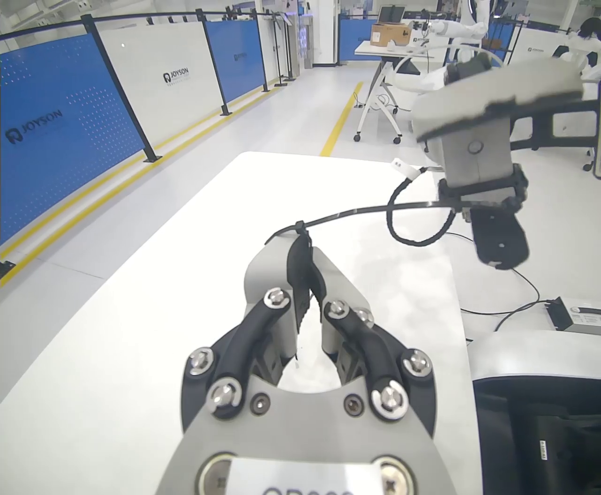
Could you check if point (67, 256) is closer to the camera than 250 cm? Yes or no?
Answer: Yes.
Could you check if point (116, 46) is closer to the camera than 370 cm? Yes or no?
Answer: Yes.
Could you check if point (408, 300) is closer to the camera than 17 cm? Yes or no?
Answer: No.
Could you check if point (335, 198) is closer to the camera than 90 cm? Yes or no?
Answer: Yes.
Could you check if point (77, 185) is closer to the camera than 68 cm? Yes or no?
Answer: No.
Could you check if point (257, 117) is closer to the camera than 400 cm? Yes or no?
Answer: Yes.
